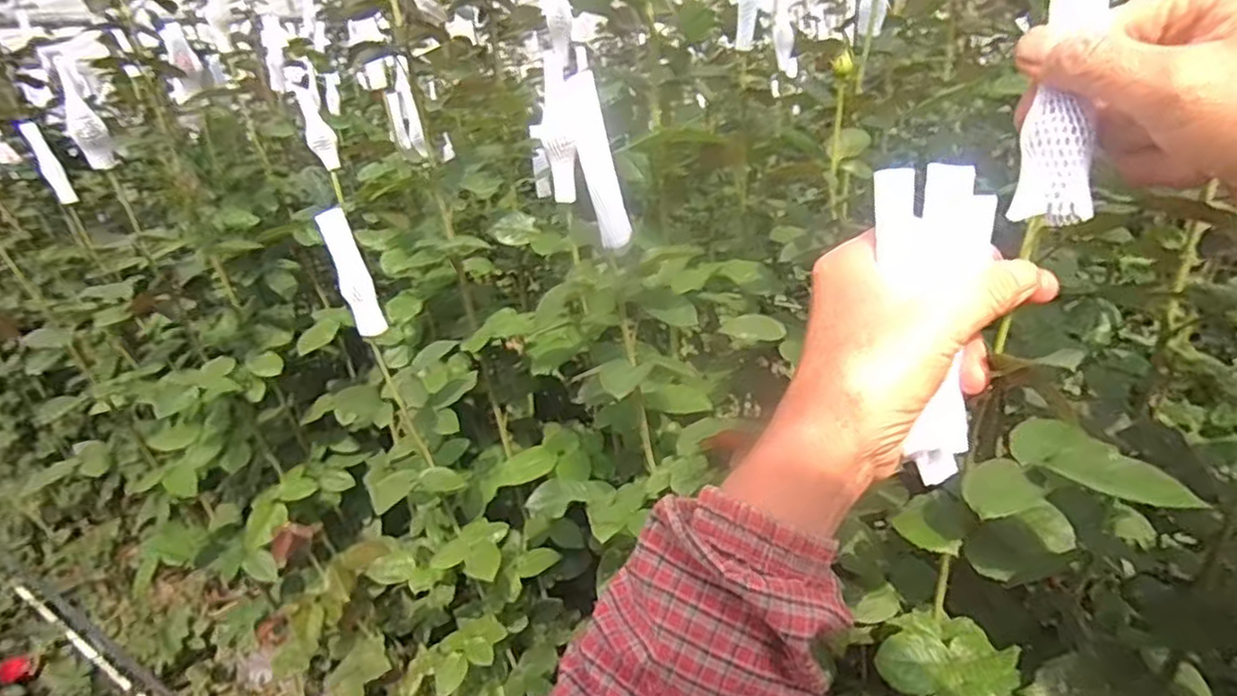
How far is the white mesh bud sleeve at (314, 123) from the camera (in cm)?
82.8
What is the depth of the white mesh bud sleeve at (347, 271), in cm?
53.5
